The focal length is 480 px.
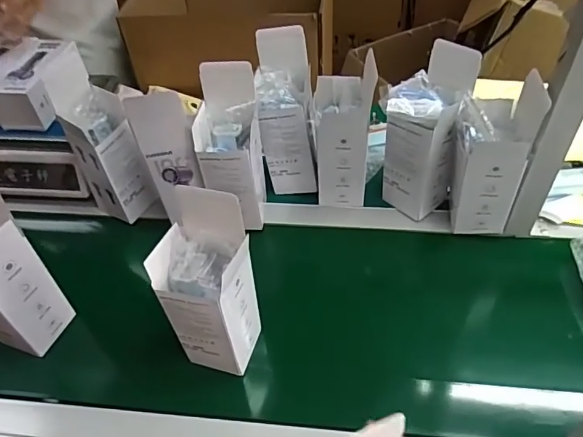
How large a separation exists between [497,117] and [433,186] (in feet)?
0.47

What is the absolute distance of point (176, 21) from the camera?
0.94m

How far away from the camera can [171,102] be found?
23.18 inches

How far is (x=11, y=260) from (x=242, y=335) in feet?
0.90

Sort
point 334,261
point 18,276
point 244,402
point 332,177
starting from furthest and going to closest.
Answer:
point 334,261 → point 332,177 → point 244,402 → point 18,276

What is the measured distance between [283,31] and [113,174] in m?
0.32

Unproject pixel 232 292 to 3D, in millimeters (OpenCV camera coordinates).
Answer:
(-62, 78, 504)

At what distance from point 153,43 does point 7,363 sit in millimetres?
638

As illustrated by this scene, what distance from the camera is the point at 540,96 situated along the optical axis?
1.764 ft

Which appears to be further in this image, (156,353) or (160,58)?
(160,58)

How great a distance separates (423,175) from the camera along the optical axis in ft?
2.22

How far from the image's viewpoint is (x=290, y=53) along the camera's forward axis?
678 mm

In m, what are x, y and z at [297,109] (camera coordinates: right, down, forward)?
(0.009, -0.154, 0.683)

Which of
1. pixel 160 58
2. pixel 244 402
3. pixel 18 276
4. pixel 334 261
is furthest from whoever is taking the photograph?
pixel 160 58

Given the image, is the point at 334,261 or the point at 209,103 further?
the point at 334,261

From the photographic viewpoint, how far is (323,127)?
65.5cm

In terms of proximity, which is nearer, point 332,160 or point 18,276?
point 18,276

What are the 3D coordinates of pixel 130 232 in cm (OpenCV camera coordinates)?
(-26.6, 2.4, 79.7)

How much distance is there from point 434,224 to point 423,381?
428 millimetres

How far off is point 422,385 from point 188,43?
841mm

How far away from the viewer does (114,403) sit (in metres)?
0.75

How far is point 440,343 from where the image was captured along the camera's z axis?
38.19 inches

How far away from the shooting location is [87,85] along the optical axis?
67.0 cm
